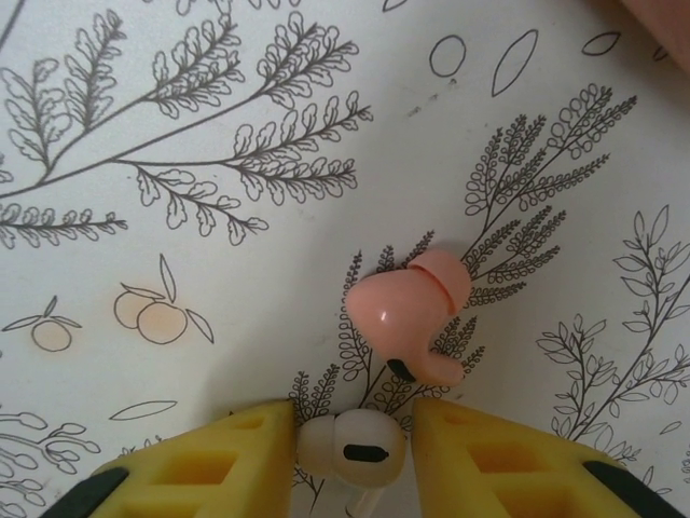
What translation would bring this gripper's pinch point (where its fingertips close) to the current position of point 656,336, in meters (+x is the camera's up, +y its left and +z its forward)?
(0.018, -0.069, 0.001)

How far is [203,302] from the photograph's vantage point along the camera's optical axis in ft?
0.26

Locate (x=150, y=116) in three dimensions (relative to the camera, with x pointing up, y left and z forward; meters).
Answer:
(0.022, 0.031, 0.066)

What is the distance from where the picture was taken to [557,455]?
2.55 inches

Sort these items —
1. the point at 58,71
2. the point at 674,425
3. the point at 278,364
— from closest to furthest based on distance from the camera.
the point at 58,71
the point at 278,364
the point at 674,425

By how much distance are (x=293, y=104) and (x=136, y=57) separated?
2.4cm

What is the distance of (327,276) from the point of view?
0.262 ft

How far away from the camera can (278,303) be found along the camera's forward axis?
81 mm

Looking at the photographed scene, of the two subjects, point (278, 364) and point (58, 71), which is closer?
point (58, 71)

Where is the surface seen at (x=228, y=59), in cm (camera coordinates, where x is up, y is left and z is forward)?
(3.0, 1.8, 6.4)

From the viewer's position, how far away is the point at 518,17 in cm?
6.6

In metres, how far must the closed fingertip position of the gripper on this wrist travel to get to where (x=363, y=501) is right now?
0.03

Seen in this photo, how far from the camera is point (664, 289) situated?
3.52 inches

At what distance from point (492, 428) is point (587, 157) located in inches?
2.05

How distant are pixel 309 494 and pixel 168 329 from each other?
0.179ft

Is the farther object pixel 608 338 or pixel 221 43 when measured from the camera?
pixel 608 338

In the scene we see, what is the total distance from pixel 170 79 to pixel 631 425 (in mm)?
127

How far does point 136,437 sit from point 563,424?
0.10 meters

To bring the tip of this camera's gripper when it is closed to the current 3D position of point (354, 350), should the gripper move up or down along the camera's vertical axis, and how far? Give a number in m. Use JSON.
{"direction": "up", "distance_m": 0.017}

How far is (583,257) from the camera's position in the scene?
0.08m

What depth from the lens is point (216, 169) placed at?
7.0cm

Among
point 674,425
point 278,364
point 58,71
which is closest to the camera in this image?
point 58,71

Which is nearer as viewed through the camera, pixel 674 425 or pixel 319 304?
pixel 319 304

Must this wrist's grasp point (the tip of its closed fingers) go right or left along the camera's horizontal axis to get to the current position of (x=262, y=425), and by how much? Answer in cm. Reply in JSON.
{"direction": "left", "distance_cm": 1.7}

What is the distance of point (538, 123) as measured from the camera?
73 millimetres

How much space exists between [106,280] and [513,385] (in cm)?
8.7

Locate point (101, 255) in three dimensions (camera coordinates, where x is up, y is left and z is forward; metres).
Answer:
(0.001, 0.043, 0.074)
